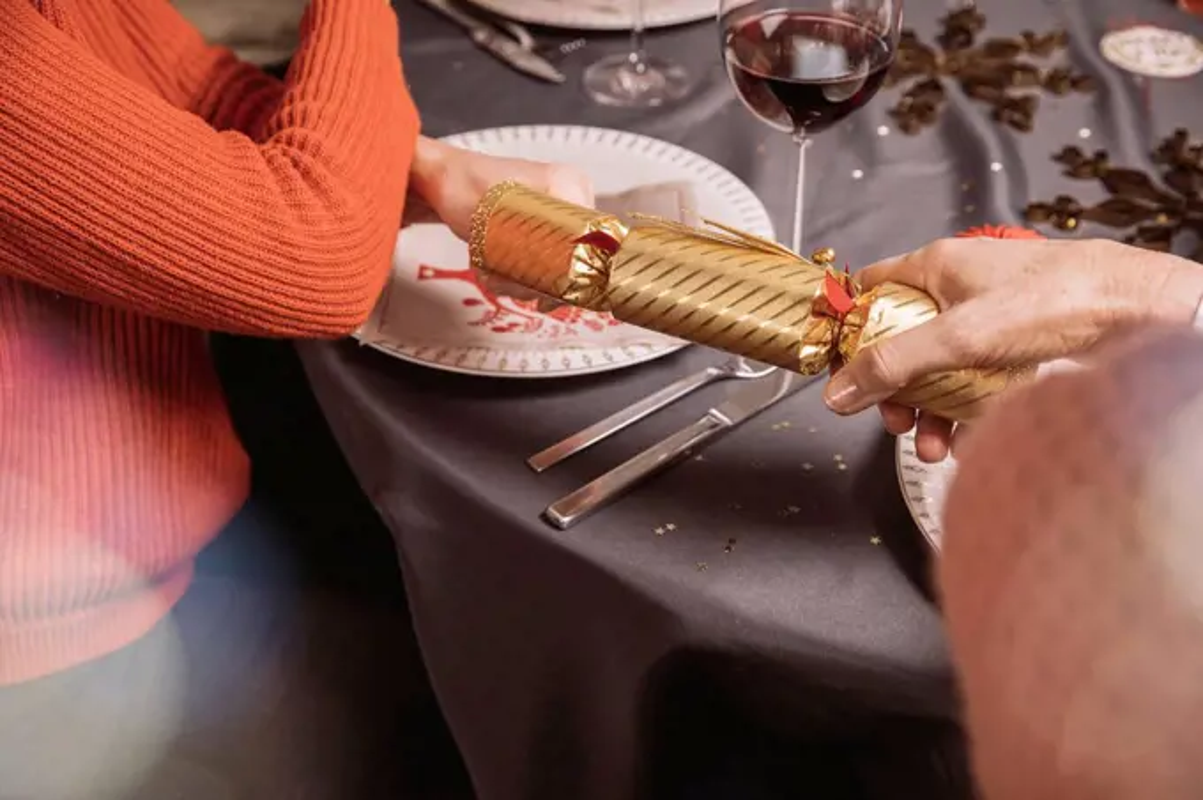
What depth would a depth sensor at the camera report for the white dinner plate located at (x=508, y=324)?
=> 1138 mm.
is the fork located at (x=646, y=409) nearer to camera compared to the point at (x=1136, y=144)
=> Yes.
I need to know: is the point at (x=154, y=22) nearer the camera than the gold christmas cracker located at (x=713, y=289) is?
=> No.
